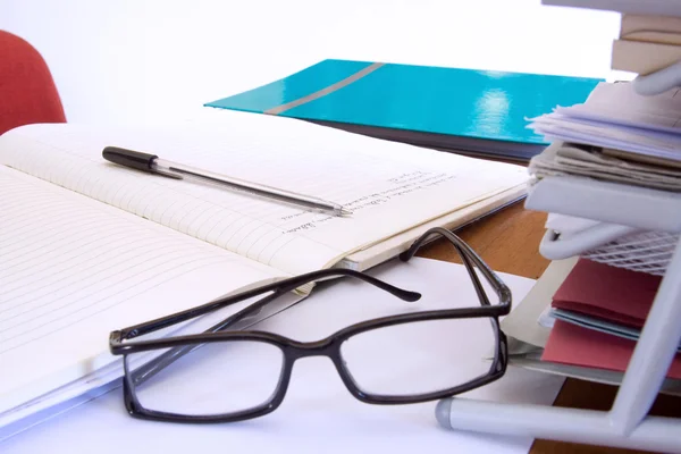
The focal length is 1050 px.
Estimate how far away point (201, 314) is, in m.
0.393
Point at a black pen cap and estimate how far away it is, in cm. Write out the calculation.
Pixel: (129, 158)
Opposite edges: (102, 152), (151, 162)
Size in pixels = sqrt((151 - 102)^2 + (162 - 152)^2) = 50 px
Actual size ≈ 2.6 cm
Distance from the camera = focal length * actual size / size in pixels = 1050 * 2.6 / 50 = 54.6 cm
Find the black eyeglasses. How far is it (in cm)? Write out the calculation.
Pixel: (354, 351)
Opposite edges: (126, 378), (497, 327)
Size in pixels = sqrt((497 - 126)^2 + (378 - 327)^2) = 374 px
Actual size ≈ 13.9 cm
Distance from the camera = focal length * actual size / size in pixels = 1050 * 13.9 / 374 = 39.0 cm
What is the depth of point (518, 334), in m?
0.387
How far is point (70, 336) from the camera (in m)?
0.382
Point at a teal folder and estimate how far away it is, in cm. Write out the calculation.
Pixel: (420, 104)
Opposite edges: (206, 104), (583, 101)
Size in pixels = sqrt((583 - 206)^2 + (104 - 101)^2) = 377 px
Actual size ≈ 26.3 cm
Distance from the camera = focal length * actual size / size in pixels = 1050 * 26.3 / 377 = 73.2 cm
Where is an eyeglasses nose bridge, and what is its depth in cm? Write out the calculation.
Pixel: (312, 349)
Opposite edges: (287, 352), (337, 347)
Size in pixels = sqrt((337 - 287)^2 + (352 - 347)^2) = 50 px
Actual size ≈ 1.8 cm
Distance from the camera = focal length * actual size / size in pixels = 1050 * 1.8 / 50 = 37.8 cm
